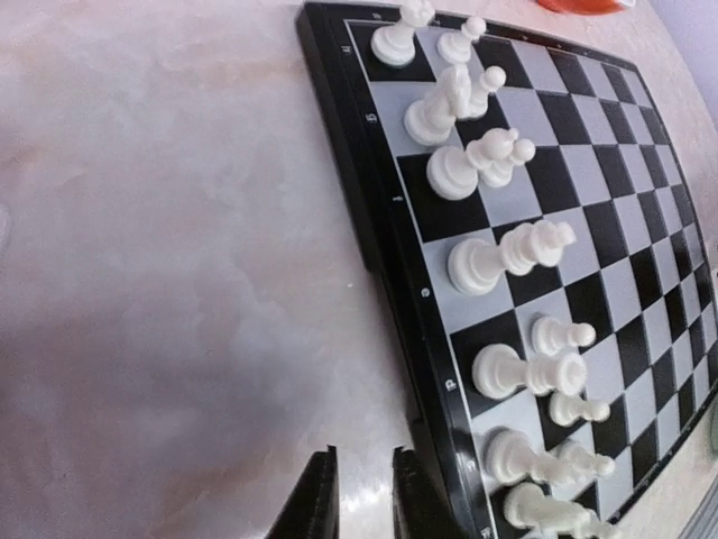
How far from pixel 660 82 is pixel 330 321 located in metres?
0.425

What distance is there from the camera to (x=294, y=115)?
0.140m

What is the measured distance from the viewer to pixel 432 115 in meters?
0.127

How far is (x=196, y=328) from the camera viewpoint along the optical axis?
0.114 metres

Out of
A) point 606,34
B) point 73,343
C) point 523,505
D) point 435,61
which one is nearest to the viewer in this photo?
point 73,343

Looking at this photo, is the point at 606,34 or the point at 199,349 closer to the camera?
the point at 199,349

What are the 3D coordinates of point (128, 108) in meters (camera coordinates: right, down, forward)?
(-0.082, -0.057, 0.116)

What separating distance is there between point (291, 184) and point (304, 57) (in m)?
0.058

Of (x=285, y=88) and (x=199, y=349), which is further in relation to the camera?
(x=285, y=88)

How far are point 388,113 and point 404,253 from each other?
0.051 m

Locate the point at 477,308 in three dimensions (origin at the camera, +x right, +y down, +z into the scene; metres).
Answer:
(0.041, 0.013, 0.134)

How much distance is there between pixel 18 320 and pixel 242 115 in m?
0.105

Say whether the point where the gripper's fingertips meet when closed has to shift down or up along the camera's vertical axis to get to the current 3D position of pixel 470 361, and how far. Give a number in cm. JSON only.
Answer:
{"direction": "up", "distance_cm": 2.0}

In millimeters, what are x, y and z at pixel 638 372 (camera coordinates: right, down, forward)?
(147, 54, 168)

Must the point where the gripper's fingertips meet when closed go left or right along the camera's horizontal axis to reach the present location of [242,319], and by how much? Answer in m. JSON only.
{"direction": "left", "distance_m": 0.038}

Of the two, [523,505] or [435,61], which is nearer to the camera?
[523,505]

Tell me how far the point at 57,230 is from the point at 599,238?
22.5cm

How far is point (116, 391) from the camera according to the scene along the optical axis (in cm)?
10.1

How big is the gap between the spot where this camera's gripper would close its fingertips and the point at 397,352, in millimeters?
50

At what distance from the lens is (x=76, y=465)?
0.300ft

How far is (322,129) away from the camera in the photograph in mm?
142

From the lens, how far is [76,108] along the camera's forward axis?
109 millimetres

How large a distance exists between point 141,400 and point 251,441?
0.121ft

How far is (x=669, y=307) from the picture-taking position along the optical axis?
0.624ft

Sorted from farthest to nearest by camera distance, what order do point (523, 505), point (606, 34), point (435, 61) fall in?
point (606, 34) > point (435, 61) > point (523, 505)

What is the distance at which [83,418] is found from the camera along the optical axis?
96mm

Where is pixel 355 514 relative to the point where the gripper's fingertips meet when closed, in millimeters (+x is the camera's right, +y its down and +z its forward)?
(-3, 35, 27)
